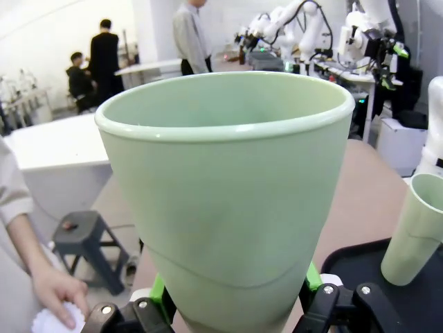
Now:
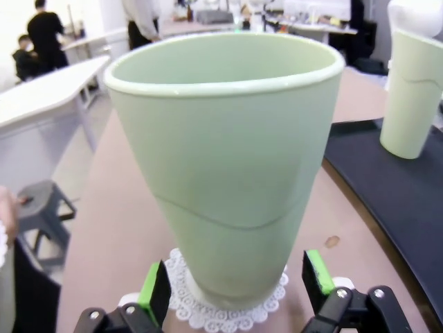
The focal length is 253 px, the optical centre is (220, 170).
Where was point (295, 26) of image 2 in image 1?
[344, 76]
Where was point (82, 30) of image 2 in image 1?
[136, 55]
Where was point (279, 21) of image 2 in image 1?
[328, 68]
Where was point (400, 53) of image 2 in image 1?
[409, 210]
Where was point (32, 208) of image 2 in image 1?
[75, 236]
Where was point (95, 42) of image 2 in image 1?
[148, 71]
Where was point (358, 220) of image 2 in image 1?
out of view
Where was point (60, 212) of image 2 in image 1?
[101, 239]
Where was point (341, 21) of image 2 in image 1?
[388, 73]
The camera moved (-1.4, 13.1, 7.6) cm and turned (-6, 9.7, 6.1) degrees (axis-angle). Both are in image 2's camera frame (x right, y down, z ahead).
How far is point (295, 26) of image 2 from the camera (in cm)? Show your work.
In image 1: (344, 76)
Lens distortion: too large to triangulate
Estimated depth ≈ 178.5 cm
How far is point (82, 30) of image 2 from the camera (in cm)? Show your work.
In image 1: (136, 55)
Lens distortion: too large to triangulate
Estimated depth ≈ 277.0 cm
